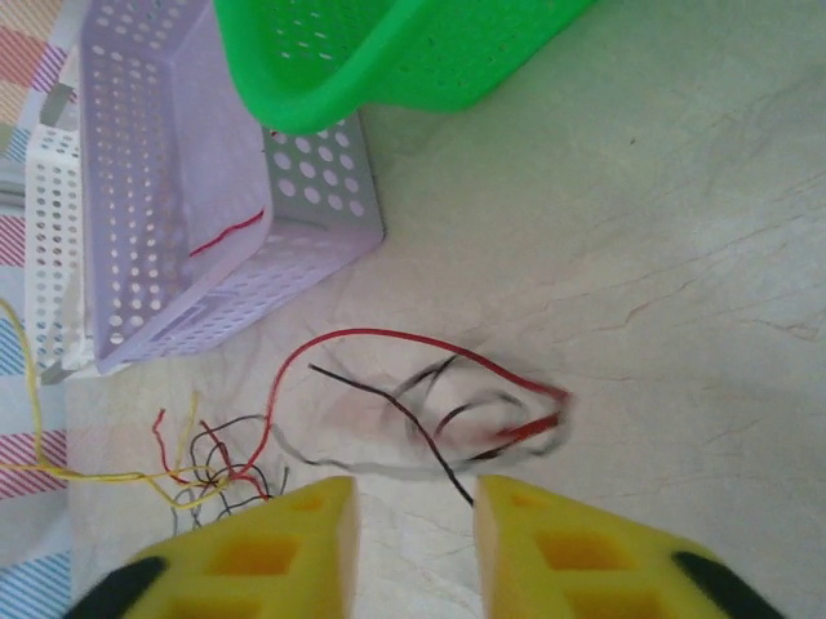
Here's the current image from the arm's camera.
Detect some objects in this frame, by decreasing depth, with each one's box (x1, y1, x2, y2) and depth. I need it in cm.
1. white plastic basket: [26, 125, 96, 375]; 56.1 cm
2. purple plastic basket: [80, 0, 383, 373]; 44.6 cm
3. green plastic basket: [214, 0, 592, 133]; 22.5 cm

